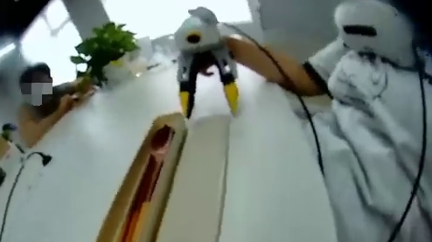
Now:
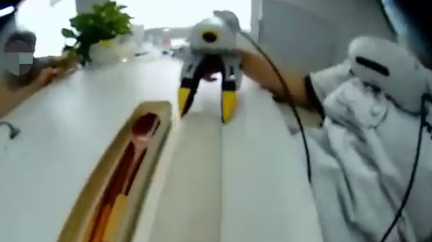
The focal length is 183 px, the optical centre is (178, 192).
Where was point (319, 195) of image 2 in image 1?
[332, 181]
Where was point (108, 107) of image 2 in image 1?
[128, 125]
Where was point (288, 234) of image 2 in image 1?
[297, 224]
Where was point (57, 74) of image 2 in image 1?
[77, 99]
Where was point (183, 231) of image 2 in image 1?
[197, 229]
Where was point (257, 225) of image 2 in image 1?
[266, 218]
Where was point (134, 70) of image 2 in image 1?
[148, 84]
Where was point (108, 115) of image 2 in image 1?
[130, 133]
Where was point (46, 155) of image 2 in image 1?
[78, 176]
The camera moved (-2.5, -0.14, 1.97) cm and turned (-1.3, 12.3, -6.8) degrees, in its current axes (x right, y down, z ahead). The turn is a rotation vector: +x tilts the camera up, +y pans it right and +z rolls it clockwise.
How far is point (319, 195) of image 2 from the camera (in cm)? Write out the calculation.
Match in image 1: (332, 181)
Lens distortion: too large to triangulate
Depth by eye ≈ 16.8 cm
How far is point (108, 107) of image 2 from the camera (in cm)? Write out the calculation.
Match in image 1: (128, 125)
Lens distortion: too large to triangulate
Depth by eye ≈ 30.7 cm
